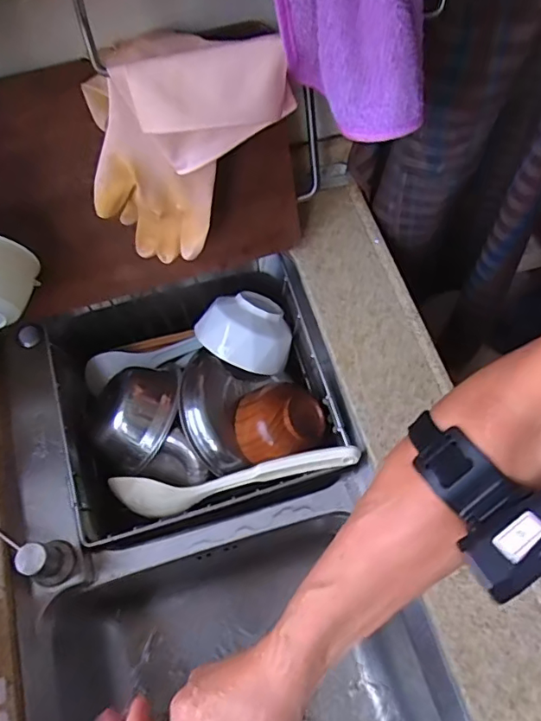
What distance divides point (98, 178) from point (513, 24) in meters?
0.38

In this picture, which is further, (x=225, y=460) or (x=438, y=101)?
(x=225, y=460)

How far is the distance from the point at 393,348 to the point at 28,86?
44.7 centimetres

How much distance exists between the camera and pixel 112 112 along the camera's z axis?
422 mm

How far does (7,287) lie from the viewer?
505mm

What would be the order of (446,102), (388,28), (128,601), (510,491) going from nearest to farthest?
1. (510,491)
2. (388,28)
3. (446,102)
4. (128,601)

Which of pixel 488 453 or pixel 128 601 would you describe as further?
pixel 128 601

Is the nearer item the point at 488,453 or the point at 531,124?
the point at 488,453

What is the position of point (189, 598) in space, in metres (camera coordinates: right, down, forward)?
(-0.103, 0.303, 0.685)

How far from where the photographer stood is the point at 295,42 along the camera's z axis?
39.4 centimetres

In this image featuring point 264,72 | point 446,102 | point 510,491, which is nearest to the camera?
point 510,491

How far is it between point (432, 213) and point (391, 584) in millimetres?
471

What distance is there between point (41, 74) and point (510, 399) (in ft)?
1.56

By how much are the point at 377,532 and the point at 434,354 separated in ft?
1.06

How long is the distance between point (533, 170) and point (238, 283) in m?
0.36

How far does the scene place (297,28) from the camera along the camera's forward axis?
38.4 centimetres

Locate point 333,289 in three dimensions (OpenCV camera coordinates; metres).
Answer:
(0.075, -0.086, 0.646)

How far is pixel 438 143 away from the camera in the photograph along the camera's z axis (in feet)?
1.80

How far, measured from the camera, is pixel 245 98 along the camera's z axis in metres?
0.41

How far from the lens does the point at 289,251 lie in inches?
26.32

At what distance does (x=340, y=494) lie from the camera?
587 millimetres

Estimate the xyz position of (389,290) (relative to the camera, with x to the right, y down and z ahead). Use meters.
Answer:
(0.144, -0.085, 0.649)

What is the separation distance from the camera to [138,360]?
71.9 centimetres
